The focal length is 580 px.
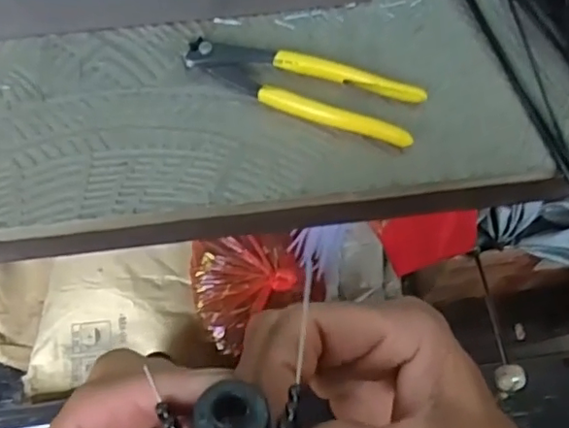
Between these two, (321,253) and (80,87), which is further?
(321,253)

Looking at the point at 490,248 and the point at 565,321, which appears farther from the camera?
the point at 565,321

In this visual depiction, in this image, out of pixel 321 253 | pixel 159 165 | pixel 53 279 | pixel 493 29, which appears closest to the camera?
pixel 159 165

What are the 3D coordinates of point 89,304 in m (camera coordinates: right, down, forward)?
(-0.342, 0.159, 1.026)

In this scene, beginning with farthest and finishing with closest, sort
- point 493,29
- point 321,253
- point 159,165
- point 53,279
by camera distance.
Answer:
point 53,279 > point 321,253 > point 493,29 > point 159,165

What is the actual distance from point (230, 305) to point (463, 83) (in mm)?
683

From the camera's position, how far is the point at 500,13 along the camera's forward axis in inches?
17.80

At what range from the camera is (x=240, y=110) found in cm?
39.3

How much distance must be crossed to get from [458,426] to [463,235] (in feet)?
2.205

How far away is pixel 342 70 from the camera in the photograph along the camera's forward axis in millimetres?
402

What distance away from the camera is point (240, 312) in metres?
1.005

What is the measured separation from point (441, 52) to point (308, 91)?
0.360ft

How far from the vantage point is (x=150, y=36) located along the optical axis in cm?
42.9

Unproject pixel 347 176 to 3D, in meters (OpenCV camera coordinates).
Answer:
(0.040, -0.024, 0.371)

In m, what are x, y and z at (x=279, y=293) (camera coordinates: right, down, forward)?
(-0.009, 0.142, 1.036)

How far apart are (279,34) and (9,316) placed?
937 millimetres

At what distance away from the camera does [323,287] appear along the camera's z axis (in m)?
1.130

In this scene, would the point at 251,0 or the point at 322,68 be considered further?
the point at 251,0

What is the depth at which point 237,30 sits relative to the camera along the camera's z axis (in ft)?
1.427

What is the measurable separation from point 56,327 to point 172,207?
2.499ft

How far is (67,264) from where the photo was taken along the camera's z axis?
1.073 meters

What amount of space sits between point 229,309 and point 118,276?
0.210 meters

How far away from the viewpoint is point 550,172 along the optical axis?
1.258 feet
